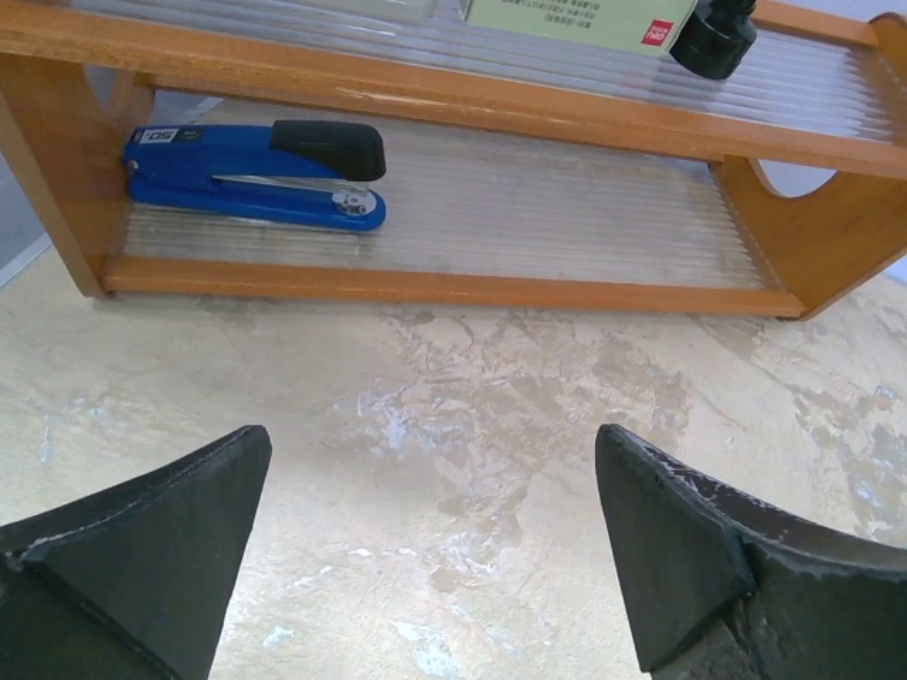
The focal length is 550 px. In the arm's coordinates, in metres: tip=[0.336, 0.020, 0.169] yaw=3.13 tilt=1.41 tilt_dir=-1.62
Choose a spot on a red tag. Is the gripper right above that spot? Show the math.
Red tag: pixel (659, 29)
Going straight down, the gripper lands at: (363, 556)
Error right in the picture: about 0.105 m
Error up in the picture: about 0.219 m
Picture right, in the arm's axes = (cos(yaw), sin(yaw)) = (cos(3.13), sin(3.13)) = (-1.000, 0.012)
Picture up, in the arm's axes = (-sin(yaw), cos(yaw)) = (-0.012, -1.000)
Move = error right * picture right + error up * picture up = 0.105 * (-1.000, 0.012) + 0.219 * (-0.012, -1.000) = (-0.108, -0.218) m
Goal = tip + move = (0.336, 0.020) + (-0.108, -0.218) = (0.228, -0.198) m
Distance to move = sqrt((-0.108)^2 + (-0.218)^2) = 0.243 m
Lined up (within 0.02 m)? 0.243 >= 0.02, so no
